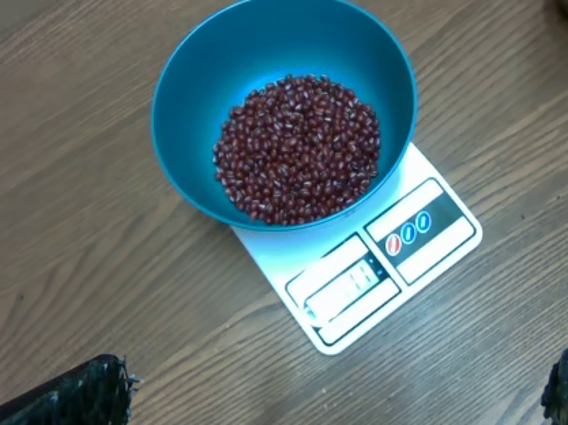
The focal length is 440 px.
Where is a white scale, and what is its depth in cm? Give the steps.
Pixel: (346, 269)
Edges: (279, 296), (442, 178)
Span in the image = √((442 - 279)² + (296 - 178)²) = 201 px
True span ≈ 15.3 cm
Distance from the camera = focal length · true span / span in the image = 440 · 15.3 / 201 = 33.5 cm
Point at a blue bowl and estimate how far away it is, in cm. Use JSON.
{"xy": [301, 33], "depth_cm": 32.5}
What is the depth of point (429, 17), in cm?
41.1
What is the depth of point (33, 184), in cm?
38.8
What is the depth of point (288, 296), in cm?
32.6
